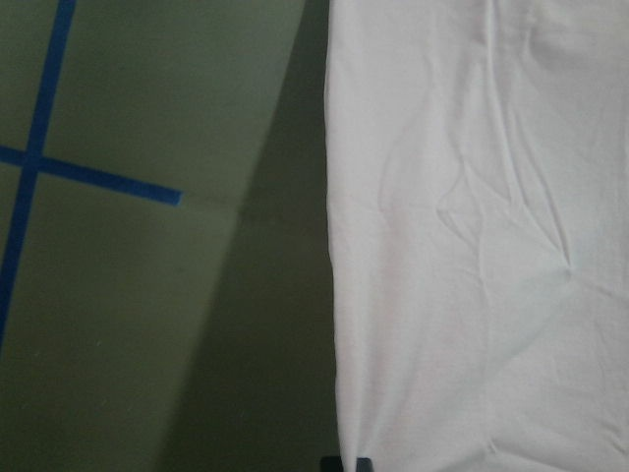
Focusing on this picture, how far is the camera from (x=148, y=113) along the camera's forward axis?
284 mm

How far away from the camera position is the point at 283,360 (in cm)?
29.7

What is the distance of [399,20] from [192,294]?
8.37 inches

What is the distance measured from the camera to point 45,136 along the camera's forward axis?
0.921 feet

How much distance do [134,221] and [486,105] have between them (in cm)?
23.0

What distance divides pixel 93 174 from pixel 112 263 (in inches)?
2.21

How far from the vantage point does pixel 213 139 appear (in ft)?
0.94

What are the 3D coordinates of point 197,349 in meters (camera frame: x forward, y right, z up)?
(0.295, -0.076, -0.071)

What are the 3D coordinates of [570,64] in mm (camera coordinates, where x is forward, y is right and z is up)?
(282, 158, 108)

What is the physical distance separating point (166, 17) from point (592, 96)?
0.27m

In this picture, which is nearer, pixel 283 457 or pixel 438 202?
pixel 438 202

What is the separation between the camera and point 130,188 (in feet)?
0.94

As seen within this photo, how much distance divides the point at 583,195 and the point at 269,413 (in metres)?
0.24

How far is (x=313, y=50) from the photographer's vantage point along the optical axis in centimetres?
28.2

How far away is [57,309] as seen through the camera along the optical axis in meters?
0.29

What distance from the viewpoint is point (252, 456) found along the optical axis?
11.87 inches

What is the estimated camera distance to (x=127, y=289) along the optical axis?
0.952 ft

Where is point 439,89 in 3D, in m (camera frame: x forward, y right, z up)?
(0.279, 0.076, 0.091)

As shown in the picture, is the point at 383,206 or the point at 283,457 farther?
the point at 283,457

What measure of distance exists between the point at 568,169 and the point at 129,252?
280 mm
